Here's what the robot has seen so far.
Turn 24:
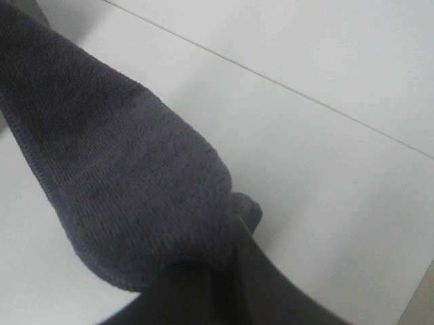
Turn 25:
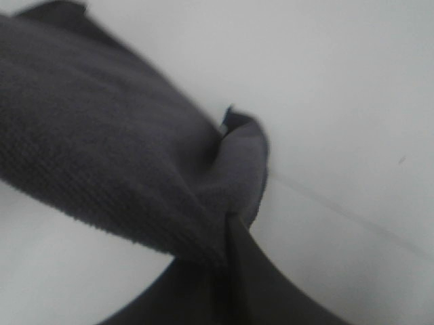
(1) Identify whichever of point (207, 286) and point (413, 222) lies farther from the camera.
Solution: point (413, 222)
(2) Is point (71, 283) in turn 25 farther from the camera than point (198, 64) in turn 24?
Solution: no
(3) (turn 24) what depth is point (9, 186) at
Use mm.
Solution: 469
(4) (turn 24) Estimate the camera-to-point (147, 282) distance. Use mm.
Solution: 95
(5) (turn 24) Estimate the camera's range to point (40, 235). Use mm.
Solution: 442
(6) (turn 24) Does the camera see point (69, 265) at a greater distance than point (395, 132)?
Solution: no
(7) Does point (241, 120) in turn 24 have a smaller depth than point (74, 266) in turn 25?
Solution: no
